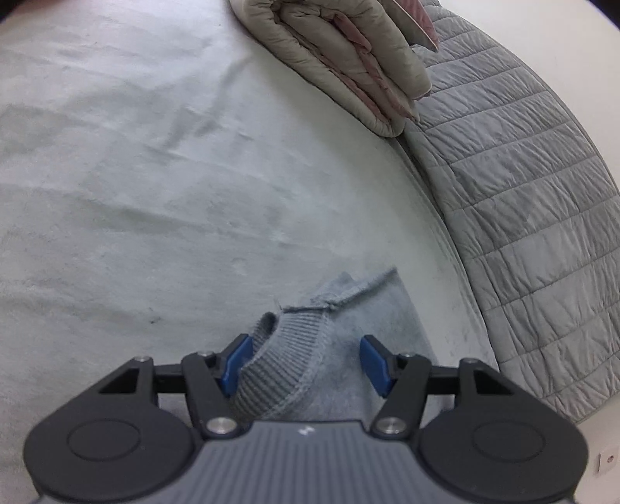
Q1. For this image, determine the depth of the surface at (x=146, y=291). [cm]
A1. 12 cm

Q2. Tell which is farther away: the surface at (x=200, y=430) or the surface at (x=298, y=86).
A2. the surface at (x=298, y=86)

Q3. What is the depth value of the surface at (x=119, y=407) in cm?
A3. 6 cm

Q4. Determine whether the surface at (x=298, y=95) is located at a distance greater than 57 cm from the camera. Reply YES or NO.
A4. NO

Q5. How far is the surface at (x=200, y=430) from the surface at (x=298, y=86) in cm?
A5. 53 cm

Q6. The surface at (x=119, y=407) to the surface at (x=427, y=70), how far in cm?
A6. 112 cm

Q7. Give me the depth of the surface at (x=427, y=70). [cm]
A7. 75 cm

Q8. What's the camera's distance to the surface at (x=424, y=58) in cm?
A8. 76 cm

